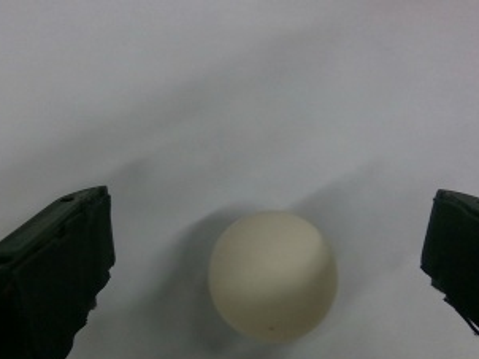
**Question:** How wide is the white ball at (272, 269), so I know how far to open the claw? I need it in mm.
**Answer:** 37

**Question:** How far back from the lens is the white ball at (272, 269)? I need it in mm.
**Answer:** 92

